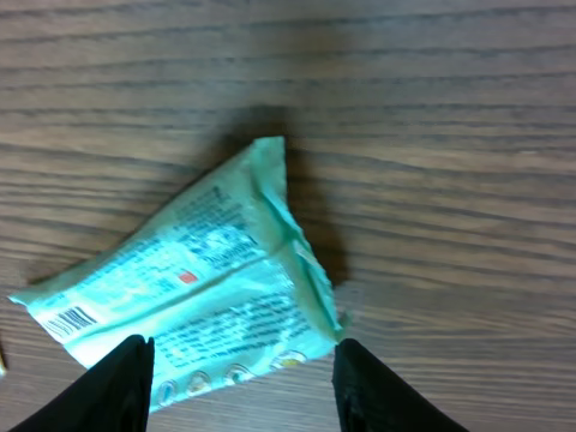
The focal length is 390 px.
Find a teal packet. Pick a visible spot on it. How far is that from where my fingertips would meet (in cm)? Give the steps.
Where the fingertips would meet: pixel (245, 357), depth ≈ 9.5 cm
Teal packet: pixel (214, 286), depth ≈ 12.7 cm
Forward = object depth − fingertip depth = 12.7 − 9.5 = 3.2 cm
Right of the fingertips ≈ -1.0 cm
Down from the fingertips ≈ -1.1 cm
Straight-line distance = √(forward² + right² + down²) = √(3.2² + (-1.0)² + (-1.1)²) = 3.5 cm
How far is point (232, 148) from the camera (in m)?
0.14
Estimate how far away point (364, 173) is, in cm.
13.4
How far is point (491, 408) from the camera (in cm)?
17.1
